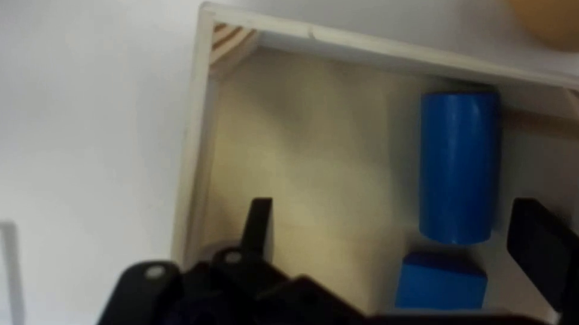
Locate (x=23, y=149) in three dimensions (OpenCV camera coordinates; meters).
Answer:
(-0.108, -0.005, 0.183)

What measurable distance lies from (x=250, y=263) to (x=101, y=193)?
0.104 m

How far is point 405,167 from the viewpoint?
0.649 ft

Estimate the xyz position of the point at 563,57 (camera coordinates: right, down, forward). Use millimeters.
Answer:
(125, -48, 197)

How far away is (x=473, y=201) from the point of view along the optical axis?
175 millimetres

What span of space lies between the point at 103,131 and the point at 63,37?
0.129 ft

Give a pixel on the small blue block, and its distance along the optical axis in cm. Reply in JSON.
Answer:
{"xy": [441, 283], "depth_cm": 18.9}

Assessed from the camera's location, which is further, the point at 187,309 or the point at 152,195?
the point at 152,195

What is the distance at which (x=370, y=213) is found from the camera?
20.1cm

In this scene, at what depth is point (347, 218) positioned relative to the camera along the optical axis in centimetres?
20.0

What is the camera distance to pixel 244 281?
0.105m

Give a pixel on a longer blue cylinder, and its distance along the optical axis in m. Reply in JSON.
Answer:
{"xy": [458, 168], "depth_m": 0.173}

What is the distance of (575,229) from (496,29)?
94 millimetres

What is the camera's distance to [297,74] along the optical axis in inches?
7.35

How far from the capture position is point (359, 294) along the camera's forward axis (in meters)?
0.207

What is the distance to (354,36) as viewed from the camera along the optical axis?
5.17 inches

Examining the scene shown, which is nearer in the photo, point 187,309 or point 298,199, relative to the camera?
point 187,309

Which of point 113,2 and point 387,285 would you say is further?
point 387,285

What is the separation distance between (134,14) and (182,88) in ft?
0.111
